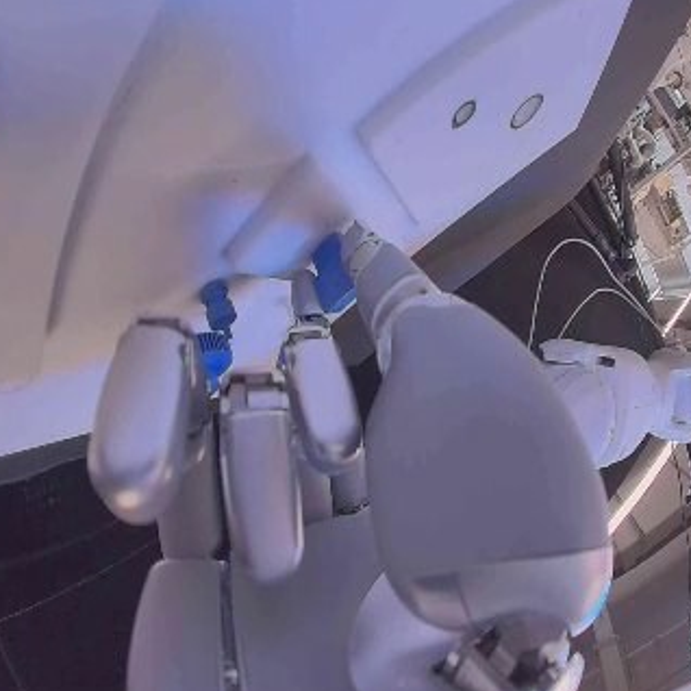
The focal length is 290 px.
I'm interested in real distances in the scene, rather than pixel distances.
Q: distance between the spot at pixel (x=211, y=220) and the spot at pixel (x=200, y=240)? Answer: Measured point to point, the spot at pixel (x=211, y=220) and the spot at pixel (x=200, y=240) are 0.008 m apart.
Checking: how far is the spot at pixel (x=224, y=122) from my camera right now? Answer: The camera is separated from the spot at pixel (x=224, y=122) by 0.065 m.
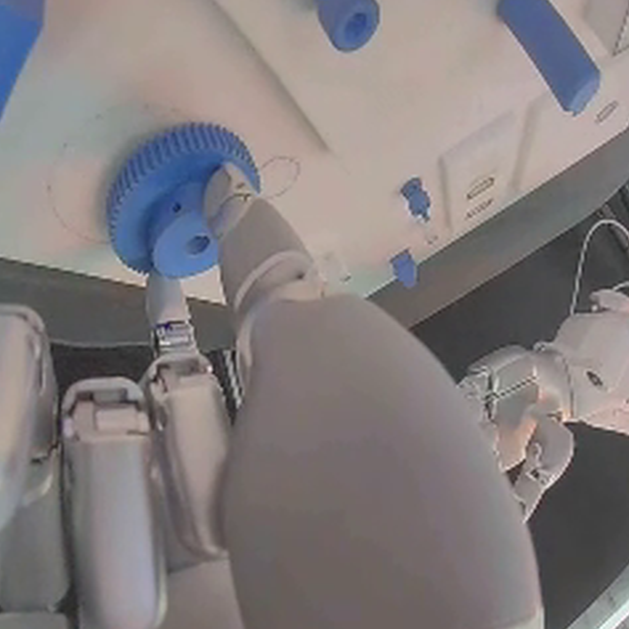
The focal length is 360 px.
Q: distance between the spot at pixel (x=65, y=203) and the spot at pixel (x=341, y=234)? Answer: Measured point to point, the spot at pixel (x=65, y=203) and the spot at pixel (x=341, y=234) are 0.165 m apart.
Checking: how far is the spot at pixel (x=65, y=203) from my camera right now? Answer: The camera is separated from the spot at pixel (x=65, y=203) by 0.108 m.
